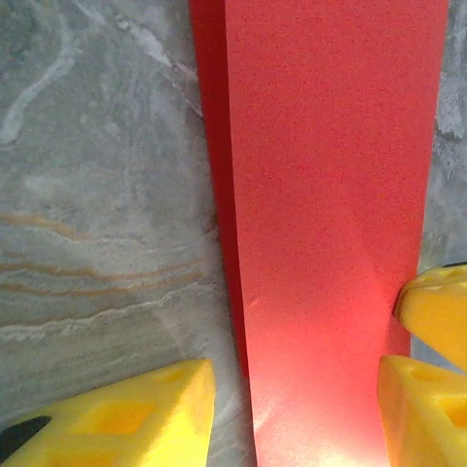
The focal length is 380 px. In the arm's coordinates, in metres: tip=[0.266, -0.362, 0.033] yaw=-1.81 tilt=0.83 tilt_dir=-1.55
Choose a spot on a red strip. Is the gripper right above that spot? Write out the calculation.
Red strip: at (329, 224)
Going straight down, the gripper lands at: (251, 352)
Gap right in the image ≈ 0.030 m
Gap up in the image ≈ 0.031 m
Image right, in the arm's axes = (cos(yaw), sin(yaw)) = (cos(-1.81), sin(-1.81)) = (-0.237, -0.972)
Image up, in the arm's axes = (-sin(yaw), cos(yaw)) = (0.972, -0.237)
Move = gap right × image right + gap up × image up = 0.030 × (-0.237, -0.972) + 0.031 × (0.972, -0.237) = (0.023, -0.037) m
Goal = tip + move = (0.266, -0.362) + (0.023, -0.037) = (0.289, -0.399) m
Length of the move = √(0.023² + (-0.037)²) = 0.044 m
Lined up (within 0.02 m)? 0.044 ≥ 0.02, so no
